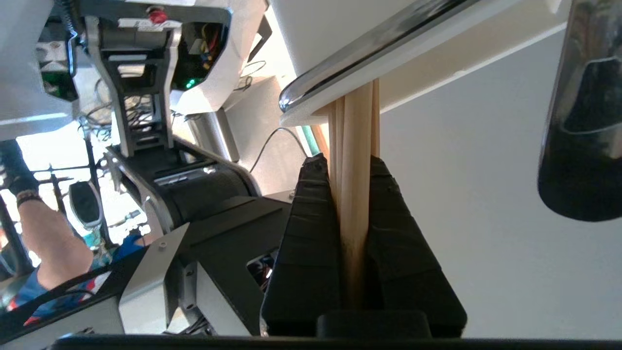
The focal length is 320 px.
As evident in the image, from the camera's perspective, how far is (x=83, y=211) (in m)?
0.37

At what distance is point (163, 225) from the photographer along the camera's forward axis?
468 mm

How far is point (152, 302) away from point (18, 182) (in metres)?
1.09

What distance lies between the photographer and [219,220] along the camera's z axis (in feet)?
1.55

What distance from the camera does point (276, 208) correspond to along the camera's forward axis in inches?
20.24

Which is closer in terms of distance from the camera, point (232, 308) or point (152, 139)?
point (232, 308)

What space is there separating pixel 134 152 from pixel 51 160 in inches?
33.15

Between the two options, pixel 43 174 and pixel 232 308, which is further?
pixel 43 174

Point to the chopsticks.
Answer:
[354, 121]

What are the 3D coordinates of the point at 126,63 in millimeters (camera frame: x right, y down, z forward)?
(-372, -233, 634)

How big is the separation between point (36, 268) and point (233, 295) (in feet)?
3.42

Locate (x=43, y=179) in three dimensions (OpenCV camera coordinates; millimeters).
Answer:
(-1023, 5, 1202)

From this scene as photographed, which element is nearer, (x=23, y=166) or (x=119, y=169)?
(x=119, y=169)

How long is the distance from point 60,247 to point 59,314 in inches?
33.00

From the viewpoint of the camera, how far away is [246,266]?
43.1 centimetres

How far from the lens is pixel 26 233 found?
1016mm

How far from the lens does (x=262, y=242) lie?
462 millimetres

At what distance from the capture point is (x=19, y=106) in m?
0.60
